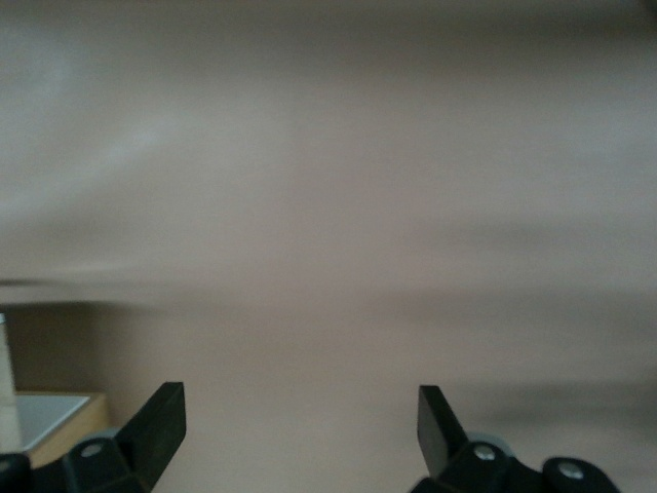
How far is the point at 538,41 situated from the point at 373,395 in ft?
1.496

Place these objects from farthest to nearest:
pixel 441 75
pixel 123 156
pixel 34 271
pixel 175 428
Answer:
pixel 34 271 > pixel 123 156 > pixel 441 75 > pixel 175 428

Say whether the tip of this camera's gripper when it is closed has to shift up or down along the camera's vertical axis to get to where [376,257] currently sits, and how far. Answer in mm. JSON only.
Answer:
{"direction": "up", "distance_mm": 49}

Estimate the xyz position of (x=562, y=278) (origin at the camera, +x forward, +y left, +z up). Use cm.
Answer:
(47.2, -27.7, -3.7)

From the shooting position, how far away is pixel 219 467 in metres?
0.539

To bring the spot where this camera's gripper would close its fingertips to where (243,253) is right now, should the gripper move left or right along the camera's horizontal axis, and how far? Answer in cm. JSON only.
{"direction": "left", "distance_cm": 9.5}

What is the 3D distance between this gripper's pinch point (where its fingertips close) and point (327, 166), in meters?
0.333

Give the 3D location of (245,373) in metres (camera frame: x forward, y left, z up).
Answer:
(0.512, 0.110, -0.162)

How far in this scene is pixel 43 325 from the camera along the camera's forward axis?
0.510m

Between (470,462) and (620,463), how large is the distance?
1.908ft

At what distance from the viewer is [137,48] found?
1.458 feet

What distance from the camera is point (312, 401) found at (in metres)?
0.515

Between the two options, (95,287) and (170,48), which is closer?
(170,48)

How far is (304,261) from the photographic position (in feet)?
1.579

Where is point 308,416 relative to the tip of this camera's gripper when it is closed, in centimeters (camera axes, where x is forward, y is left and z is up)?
(35.6, 1.9, -16.1)

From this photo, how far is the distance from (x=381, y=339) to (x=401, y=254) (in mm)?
111

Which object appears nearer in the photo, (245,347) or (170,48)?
(170,48)

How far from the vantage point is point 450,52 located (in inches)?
17.02

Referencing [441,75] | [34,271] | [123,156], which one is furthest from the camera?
[34,271]

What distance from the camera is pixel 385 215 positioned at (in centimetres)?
46.7

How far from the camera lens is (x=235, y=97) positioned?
0.450 m

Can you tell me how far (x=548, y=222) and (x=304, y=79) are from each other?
326 millimetres

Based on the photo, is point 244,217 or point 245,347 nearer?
point 244,217

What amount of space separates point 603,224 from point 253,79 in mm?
437

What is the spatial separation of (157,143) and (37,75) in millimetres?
156

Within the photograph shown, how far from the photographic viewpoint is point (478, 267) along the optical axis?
0.474 metres

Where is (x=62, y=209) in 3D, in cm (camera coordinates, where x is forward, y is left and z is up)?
(48.1, 32.9, 4.8)
